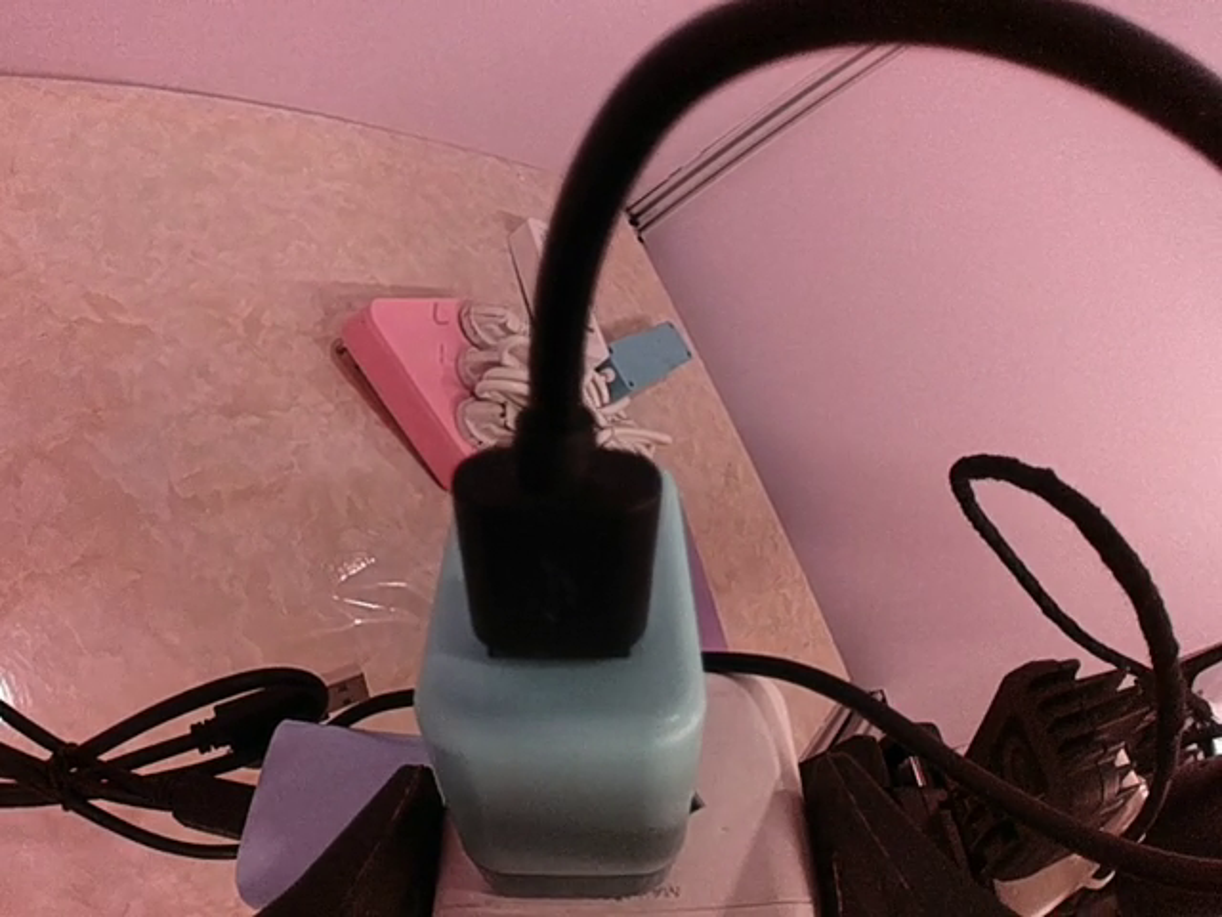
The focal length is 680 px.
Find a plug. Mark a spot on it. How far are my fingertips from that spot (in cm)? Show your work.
Where the fingertips would meet: at (621, 793), depth ≈ 9.4 cm
Plug: at (558, 558), depth ≈ 5.7 cm
Ahead = object depth - fingertip depth = 5.7 - 9.4 = -3.7 cm
Right of the fingertips ≈ -0.6 cm
Down from the fingertips ≈ -4.2 cm
Distance = sqrt(ahead^2 + right^2 + down^2) = sqrt((-3.7)^2 + (-0.6)^2 + (-4.2)^2) = 5.6 cm
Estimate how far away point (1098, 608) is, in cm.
64.1
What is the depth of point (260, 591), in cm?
31.3
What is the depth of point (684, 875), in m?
0.078
